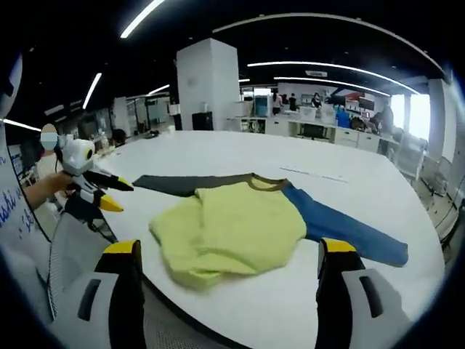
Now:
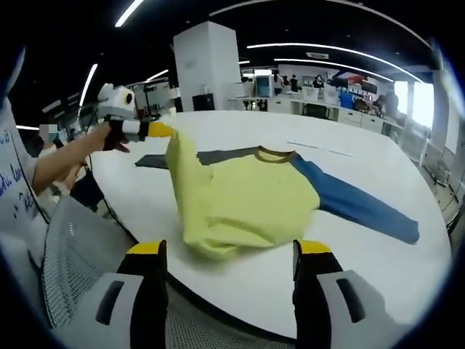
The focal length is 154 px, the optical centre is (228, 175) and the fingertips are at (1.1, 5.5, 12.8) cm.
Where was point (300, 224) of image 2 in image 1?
[285, 253]
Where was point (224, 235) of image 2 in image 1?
[211, 263]
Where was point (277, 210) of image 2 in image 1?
[263, 240]
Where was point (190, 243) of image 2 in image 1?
[180, 270]
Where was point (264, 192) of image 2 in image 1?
[253, 221]
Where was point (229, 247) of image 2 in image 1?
[216, 274]
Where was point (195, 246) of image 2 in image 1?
[184, 273]
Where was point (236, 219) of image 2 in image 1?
[224, 248]
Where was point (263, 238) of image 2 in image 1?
[248, 266]
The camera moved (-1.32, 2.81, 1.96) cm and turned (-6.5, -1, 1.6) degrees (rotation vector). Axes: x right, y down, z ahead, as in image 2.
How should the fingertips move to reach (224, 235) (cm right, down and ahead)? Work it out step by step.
Match in image 1: (211, 263)
Lens distortion: too large to triangulate
Depth by eye ≈ 21.8 cm
Right of the camera ≈ -0.7 cm
Down from the camera ≈ 9.0 cm
Offset = (right, down, depth) - fingertips = (-0.7, 9.0, 21.8) - (1.1, 5.5, 12.8) = (-1.8, 3.5, 9.0) cm
Between the fingers? no
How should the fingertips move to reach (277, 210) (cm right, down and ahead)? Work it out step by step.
Match in image 1: (263, 240)
Lens distortion: small
Without the rotation = (263, 240) rotated by (6.5, 1, -1.6) degrees = (266, 220)
Disparity in x = 266 - 277 = -11 px
Pixels from centre = 266 - 228 = 38 px
Depth = (focal length × move right - pixels from centre × move ahead) / disparity = (154 × (-1.32) - 38 × 1.96) / (-11) = (-203.28 - 74.48) / (-11) = -277.76 / (-11) = 25.3 cm
Right of the camera ≈ 8.4 cm
Down from the camera ≈ 6.1 cm
Offset = (right, down, depth) - fingertips = (8.4, 6.1, 25.3) - (1.1, 5.5, 12.8) = (7.3, 0.6, 12.5) cm
Between the fingers? no
